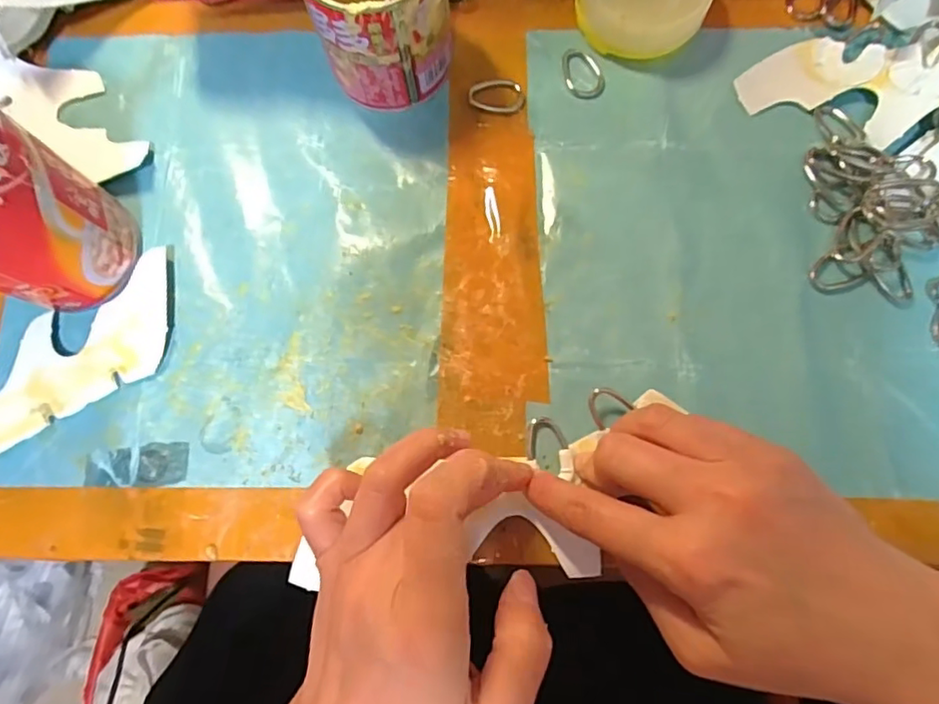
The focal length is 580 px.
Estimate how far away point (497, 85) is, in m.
0.301
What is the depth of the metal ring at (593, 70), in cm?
30.8
